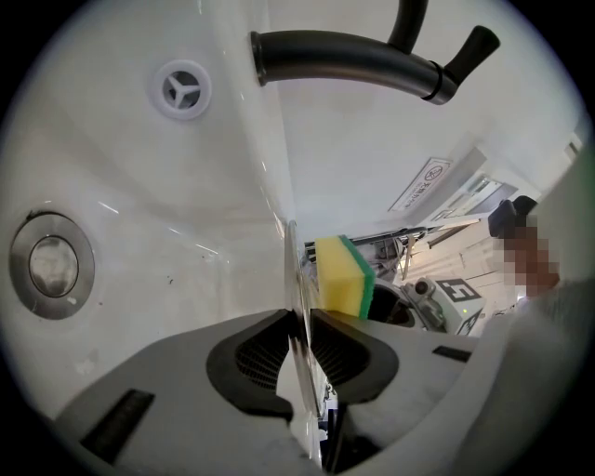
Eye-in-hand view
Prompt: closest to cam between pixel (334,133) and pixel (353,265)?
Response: Pixel (353,265).

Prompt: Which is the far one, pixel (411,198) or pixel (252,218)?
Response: Pixel (411,198).

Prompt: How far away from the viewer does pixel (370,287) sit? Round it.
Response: Around 7cm.

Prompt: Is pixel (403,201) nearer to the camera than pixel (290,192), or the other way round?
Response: Pixel (290,192).

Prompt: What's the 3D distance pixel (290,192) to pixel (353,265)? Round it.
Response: Around 25cm.

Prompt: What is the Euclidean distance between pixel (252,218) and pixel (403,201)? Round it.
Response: Around 53cm.

